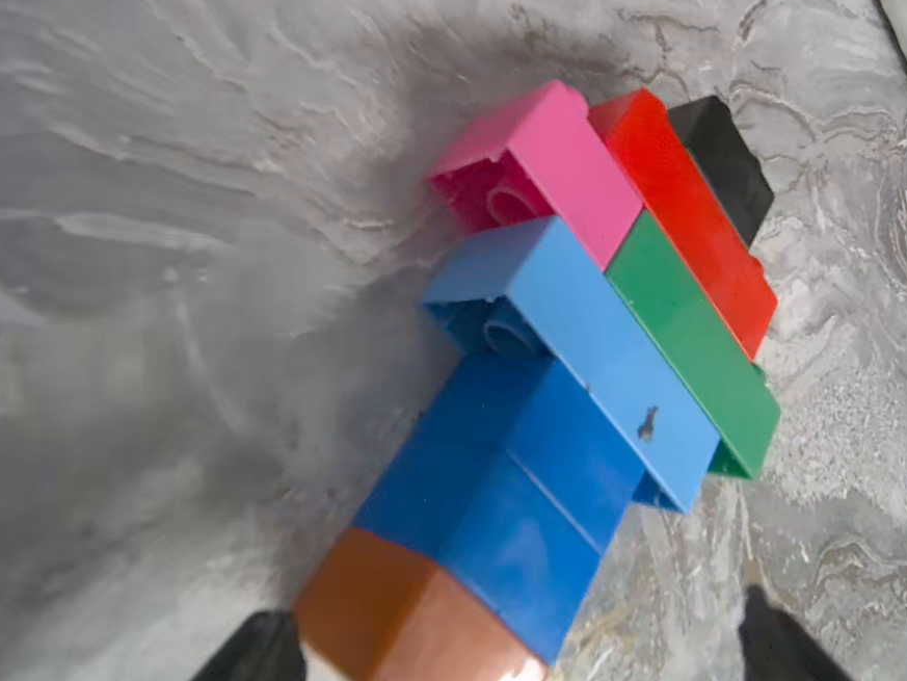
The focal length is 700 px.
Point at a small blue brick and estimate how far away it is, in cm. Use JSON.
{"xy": [522, 297], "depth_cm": 12.3}
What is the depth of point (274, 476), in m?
0.123
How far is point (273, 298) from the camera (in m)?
0.126
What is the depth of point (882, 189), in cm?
27.8
